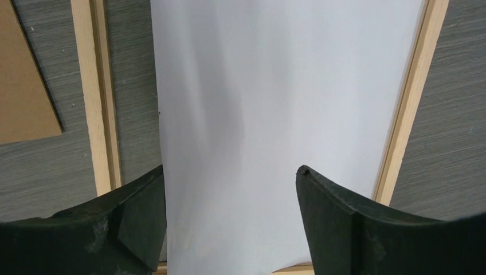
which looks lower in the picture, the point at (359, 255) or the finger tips the point at (359, 255)
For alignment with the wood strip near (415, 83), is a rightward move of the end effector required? yes
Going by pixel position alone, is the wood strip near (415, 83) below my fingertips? no
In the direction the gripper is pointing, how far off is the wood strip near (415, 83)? about 13.0 centimetres
